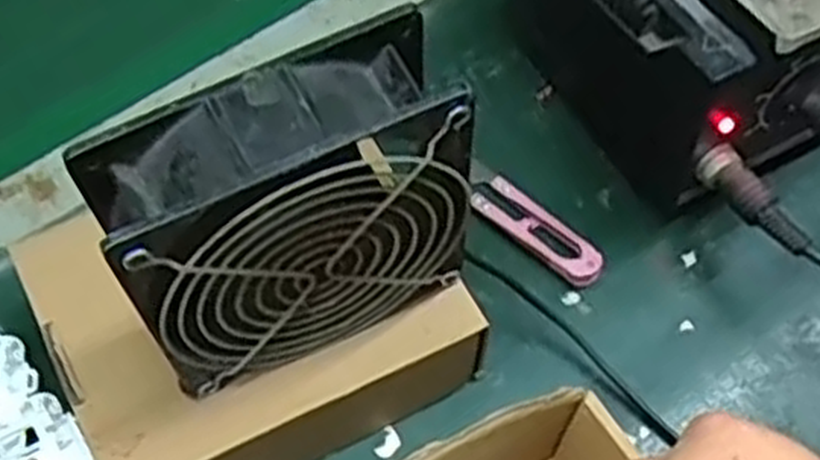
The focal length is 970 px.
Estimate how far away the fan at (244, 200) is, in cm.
33.7
